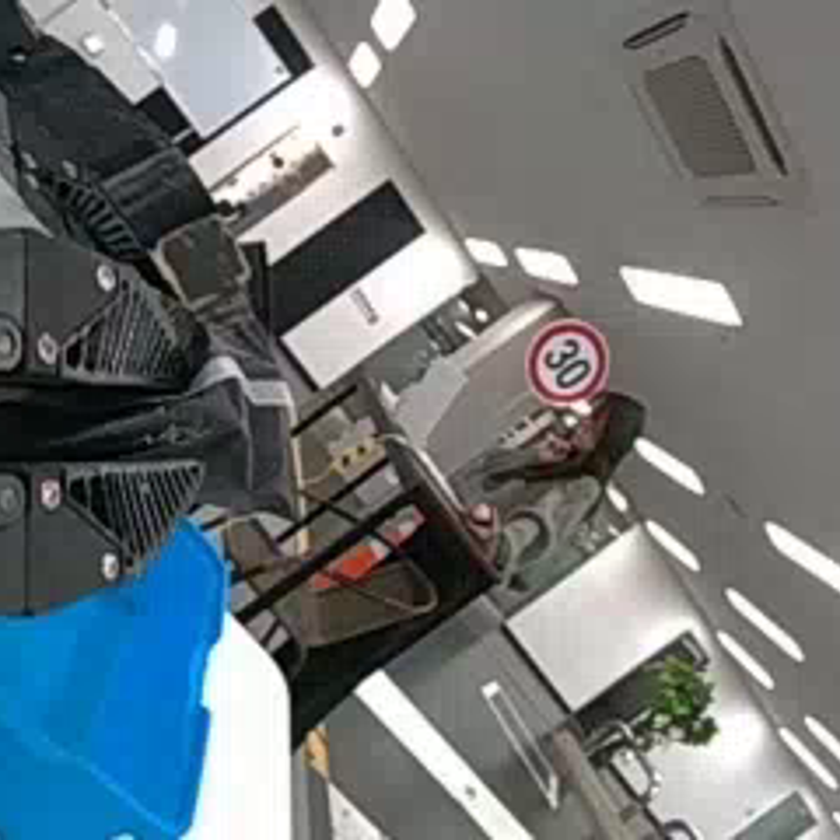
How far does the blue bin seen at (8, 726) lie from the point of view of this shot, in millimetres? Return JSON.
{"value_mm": 334}

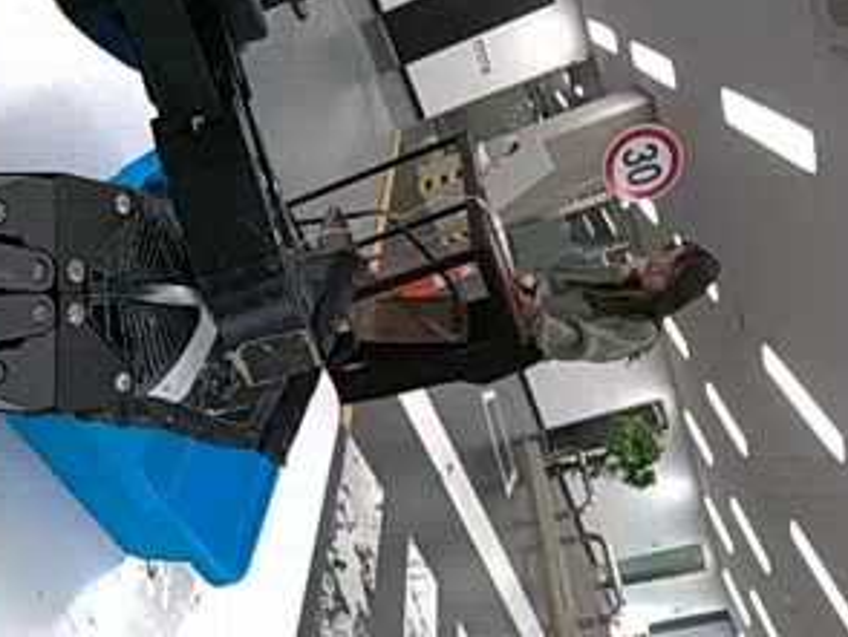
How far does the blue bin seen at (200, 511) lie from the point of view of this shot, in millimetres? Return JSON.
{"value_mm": 440}

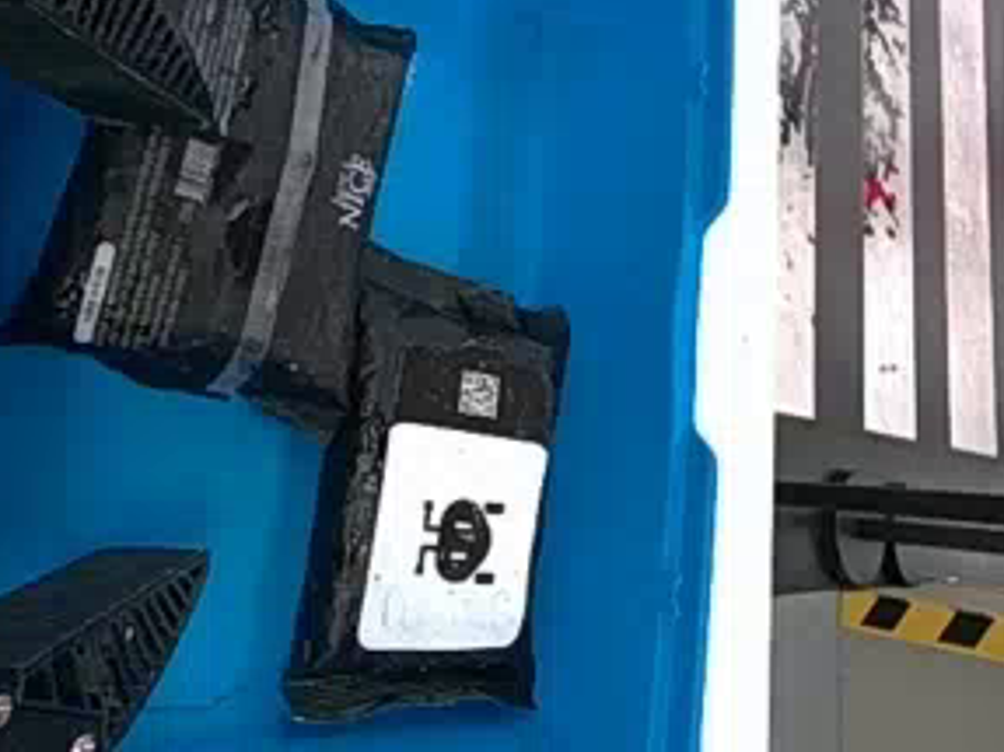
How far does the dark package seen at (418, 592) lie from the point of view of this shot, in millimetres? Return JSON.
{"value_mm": 228}

